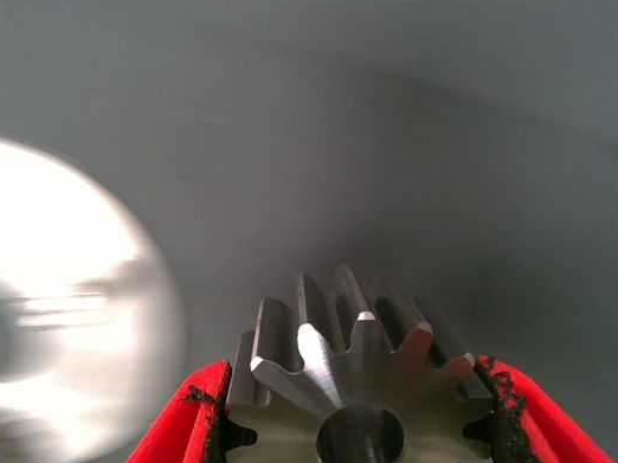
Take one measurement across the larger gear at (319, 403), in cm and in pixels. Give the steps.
Actual size ≈ 4.6 cm
Opposite edges: (227, 402), (490, 407)
Size in the image = sqrt((490 - 227)^2 + (407 - 402)^2) = 263 px
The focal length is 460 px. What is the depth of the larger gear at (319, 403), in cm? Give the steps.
Distance from the camera = focal length * actual size / size in the image = 460 * 4.6 / 263 = 8.0 cm
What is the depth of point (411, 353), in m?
0.077
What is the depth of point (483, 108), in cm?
15.8
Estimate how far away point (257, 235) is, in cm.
15.8
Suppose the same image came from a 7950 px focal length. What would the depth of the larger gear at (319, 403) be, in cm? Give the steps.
Distance from the camera = focal length * actual size / size in the image = 7950 * 4.6 / 263 = 139.0 cm
